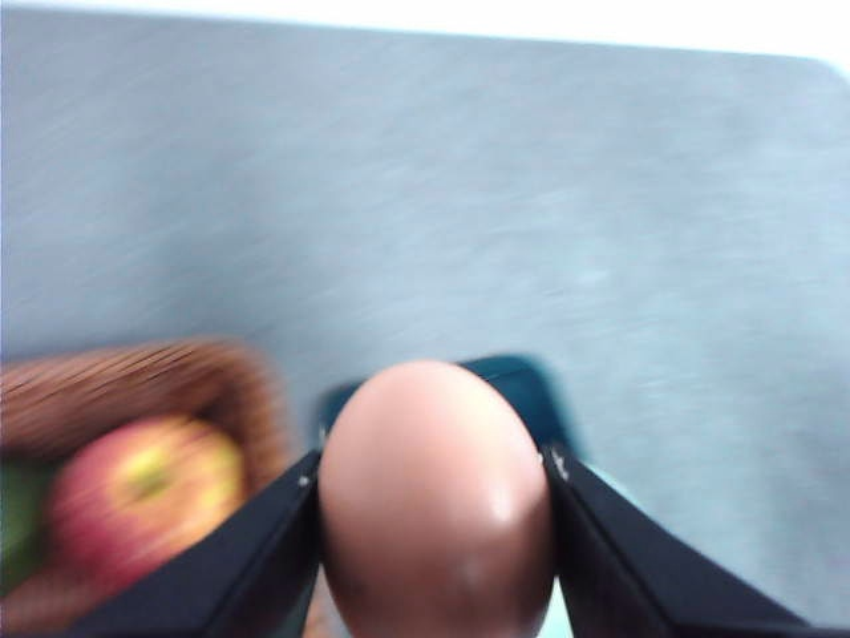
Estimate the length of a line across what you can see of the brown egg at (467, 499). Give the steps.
Actual size ≈ 4.1 cm
Endpoints: (319, 499), (549, 499)
Apparent size = 549 - 319 = 230 px
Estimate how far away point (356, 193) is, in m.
0.464
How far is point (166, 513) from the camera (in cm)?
24.3
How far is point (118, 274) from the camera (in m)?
0.371
